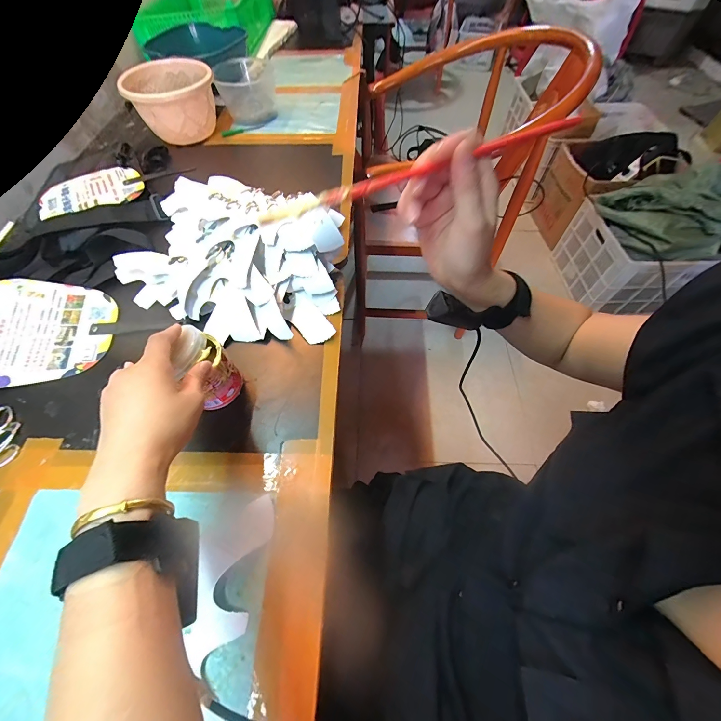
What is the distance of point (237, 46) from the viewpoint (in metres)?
0.830

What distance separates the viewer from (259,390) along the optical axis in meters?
0.393

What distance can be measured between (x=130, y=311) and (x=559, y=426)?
1248 mm

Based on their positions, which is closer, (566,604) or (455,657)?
(566,604)

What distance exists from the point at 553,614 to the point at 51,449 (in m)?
0.510

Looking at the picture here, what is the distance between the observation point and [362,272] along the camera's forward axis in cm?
109.7

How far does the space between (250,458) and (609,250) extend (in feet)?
5.014

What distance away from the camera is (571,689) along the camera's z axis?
19.3 cm

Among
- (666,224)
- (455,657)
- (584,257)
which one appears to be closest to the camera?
(455,657)

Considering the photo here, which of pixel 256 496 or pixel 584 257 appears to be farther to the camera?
pixel 584 257

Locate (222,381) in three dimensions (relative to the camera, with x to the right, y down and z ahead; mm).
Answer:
(-152, 24, 349)

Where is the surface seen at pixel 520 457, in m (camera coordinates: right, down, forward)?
(0.552, 0.334, 1.093)

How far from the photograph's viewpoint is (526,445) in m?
1.108

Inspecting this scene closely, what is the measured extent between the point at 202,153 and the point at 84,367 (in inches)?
23.32

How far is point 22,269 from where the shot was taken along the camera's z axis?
504 mm

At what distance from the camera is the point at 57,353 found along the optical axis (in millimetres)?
418

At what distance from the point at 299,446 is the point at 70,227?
510mm

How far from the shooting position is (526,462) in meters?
1.081

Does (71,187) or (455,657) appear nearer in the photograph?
(455,657)

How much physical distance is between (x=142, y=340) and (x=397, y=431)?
0.874m

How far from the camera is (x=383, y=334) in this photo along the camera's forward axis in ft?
4.258

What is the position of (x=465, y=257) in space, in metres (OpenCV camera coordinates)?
(0.084, -0.083, 0.253)

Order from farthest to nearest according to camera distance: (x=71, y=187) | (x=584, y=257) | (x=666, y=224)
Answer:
1. (x=584, y=257)
2. (x=666, y=224)
3. (x=71, y=187)
